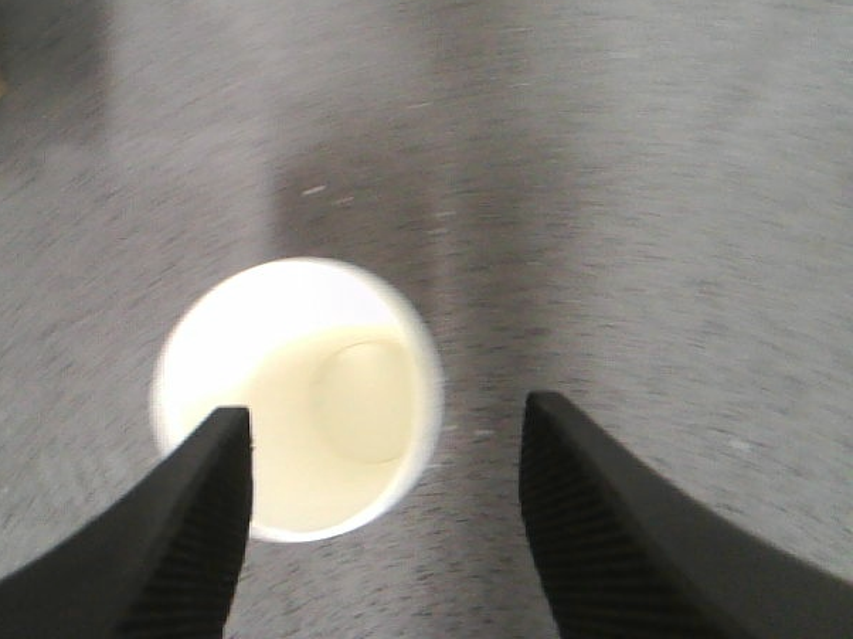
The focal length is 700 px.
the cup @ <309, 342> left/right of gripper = left
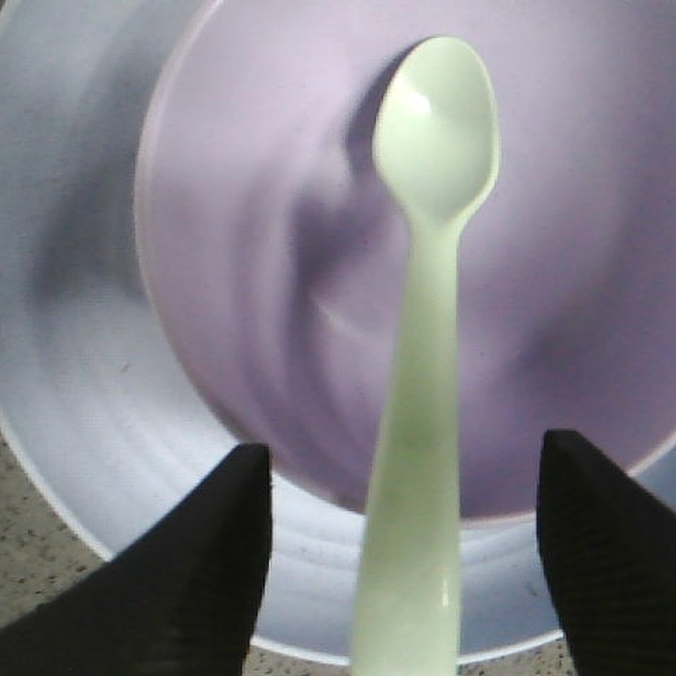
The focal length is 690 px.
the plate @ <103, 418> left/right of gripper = left
